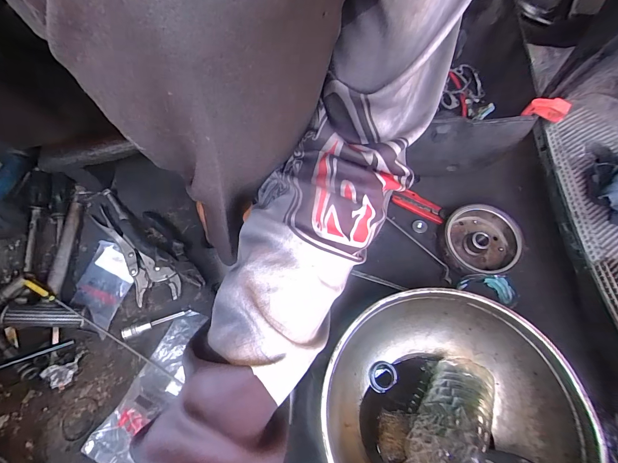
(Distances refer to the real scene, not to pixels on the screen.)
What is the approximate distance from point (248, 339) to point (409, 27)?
0.19 m

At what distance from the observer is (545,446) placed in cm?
32.8

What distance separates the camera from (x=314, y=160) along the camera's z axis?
0.779 ft

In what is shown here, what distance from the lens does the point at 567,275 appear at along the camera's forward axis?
407 mm

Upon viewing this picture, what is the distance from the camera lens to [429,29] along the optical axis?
19.2cm

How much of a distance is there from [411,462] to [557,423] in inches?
6.28

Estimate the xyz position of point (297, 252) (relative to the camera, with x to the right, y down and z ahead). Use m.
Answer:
(-0.007, 0.013, 0.193)

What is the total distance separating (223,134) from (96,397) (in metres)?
0.45

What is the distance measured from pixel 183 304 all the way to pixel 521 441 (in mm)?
455

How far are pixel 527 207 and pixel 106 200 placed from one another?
709mm

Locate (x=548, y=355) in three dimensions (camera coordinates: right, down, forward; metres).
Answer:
(0.240, 0.125, 0.320)

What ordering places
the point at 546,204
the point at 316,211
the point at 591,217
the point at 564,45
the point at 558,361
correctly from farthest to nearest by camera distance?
the point at 564,45 > the point at 546,204 > the point at 591,217 > the point at 558,361 > the point at 316,211

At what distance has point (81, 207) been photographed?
1.841 ft

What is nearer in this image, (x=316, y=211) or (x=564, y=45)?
(x=316, y=211)

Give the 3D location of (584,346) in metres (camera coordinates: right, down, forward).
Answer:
(0.338, 0.141, 0.392)

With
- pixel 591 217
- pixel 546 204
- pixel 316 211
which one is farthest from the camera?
pixel 546 204

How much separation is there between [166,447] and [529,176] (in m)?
0.57

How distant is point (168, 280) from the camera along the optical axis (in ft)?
1.59

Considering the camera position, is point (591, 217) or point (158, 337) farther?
point (158, 337)

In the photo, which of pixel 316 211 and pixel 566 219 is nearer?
pixel 316 211

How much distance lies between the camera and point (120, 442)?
1.231ft

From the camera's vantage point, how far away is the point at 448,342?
405mm

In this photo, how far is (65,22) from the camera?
11.8 centimetres
